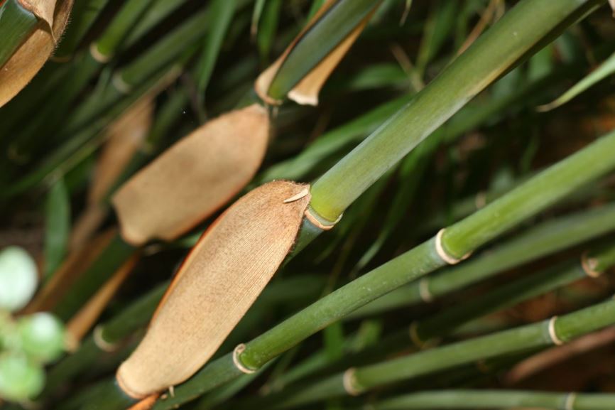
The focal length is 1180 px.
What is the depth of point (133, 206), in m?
0.708
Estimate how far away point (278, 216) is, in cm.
51.2
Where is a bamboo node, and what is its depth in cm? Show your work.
Position in the image: (444, 253)
Edge pixels: (435, 235), (458, 262)
Size in pixels = √((458 - 435)² + (262 - 235)²) = 35 px
True size ≈ 1.5 cm
Distance from the camera = focal length · true size / size in pixels = 1180 · 1.5 / 35 = 50.6 cm
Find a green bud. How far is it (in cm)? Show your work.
Position in the image: (42, 336)
Edge pixels: (30, 315), (54, 359)
Size in pixels = √((54 - 30)² + (359 - 315)²) = 50 px
True size ≈ 1.8 cm
Distance from the camera = focal length · true size / size in pixels = 1180 · 1.8 / 50 = 42.5 cm
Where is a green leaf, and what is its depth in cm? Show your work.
Position in the image: (56, 226)
Edge pixels: (47, 277), (60, 178)
Size in pixels = √((60 - 47)² + (277 - 178)²) = 100 px
True size ≈ 7.0 cm
Distance from the camera = focal length · true size / size in pixels = 1180 · 7.0 / 100 = 82.6 cm
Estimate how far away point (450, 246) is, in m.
0.514
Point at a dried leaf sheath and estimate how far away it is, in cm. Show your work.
Position in the image: (215, 288)
Edge pixels: (132, 394), (296, 183)
Size in pixels = √((296 - 132)² + (394 - 183)²) = 267 px
True size ≈ 12.1 cm
Distance from the camera = focal length · true size / size in pixels = 1180 · 12.1 / 267 = 53.5 cm
